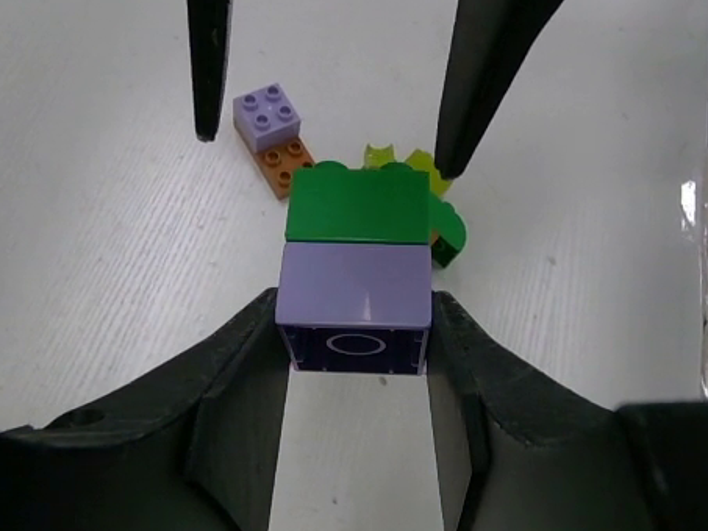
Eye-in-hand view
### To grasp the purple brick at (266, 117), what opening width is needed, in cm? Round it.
4 centimeters.

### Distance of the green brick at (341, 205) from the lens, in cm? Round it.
14 centimeters.

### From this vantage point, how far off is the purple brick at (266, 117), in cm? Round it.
38 centimeters.

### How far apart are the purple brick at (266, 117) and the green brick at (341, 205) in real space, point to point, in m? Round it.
0.26 meters.

